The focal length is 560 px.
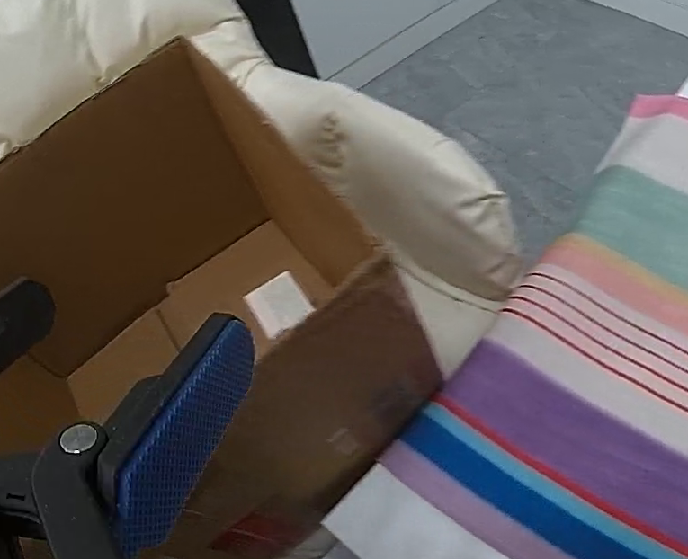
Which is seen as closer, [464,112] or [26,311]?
[26,311]

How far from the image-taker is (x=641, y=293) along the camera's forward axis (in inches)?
13.80

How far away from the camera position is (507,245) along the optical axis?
15.90 inches

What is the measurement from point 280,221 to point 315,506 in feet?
0.877

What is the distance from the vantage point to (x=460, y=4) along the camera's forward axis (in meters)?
1.352

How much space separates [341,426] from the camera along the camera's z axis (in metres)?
0.310

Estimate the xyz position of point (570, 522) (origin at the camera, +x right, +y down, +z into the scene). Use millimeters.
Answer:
(124, 153, 291)

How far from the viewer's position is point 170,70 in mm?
398

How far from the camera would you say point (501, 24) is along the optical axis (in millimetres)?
1338

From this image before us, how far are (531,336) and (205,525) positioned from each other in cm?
24.3

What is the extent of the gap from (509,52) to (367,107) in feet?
3.281

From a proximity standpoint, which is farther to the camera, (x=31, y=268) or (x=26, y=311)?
(x=31, y=268)

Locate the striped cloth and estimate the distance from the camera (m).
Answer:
(658, 406), 0.306 m

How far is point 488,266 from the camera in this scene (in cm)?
41.5

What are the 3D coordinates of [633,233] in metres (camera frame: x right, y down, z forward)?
(0.217, -0.030, 0.377)

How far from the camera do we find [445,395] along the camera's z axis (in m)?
0.361

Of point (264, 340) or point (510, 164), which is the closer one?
point (264, 340)

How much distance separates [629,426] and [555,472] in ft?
0.180
